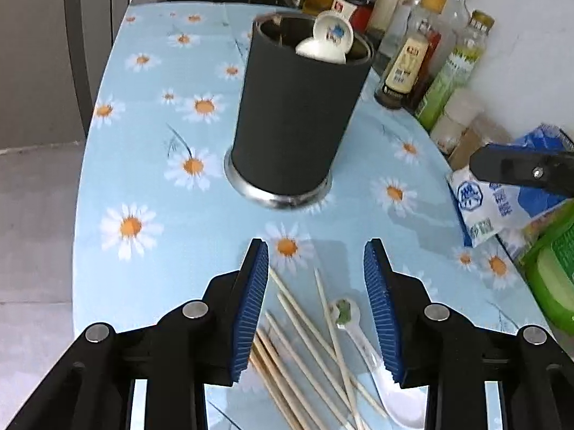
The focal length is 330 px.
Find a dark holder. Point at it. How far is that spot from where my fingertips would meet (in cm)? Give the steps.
Where the fingertips would meet: at (318, 253), depth ~ 13.1 cm
Dark holder: at (296, 103), depth ~ 25.4 cm
Forward = object depth - fingertip depth = 25.4 - 13.1 = 12.3 cm
Right of the fingertips ~ -1.6 cm
Down from the fingertips ~ -8.3 cm
Total distance = sqrt(forward**2 + right**2 + down**2) = sqrt(12.3**2 + (-1.6)**2 + (-8.3)**2) = 14.9 cm
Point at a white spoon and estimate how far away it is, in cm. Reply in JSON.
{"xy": [404, 405], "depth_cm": 21.9}
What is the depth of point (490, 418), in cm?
21.5
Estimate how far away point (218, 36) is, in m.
0.561
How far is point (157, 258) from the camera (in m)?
0.258
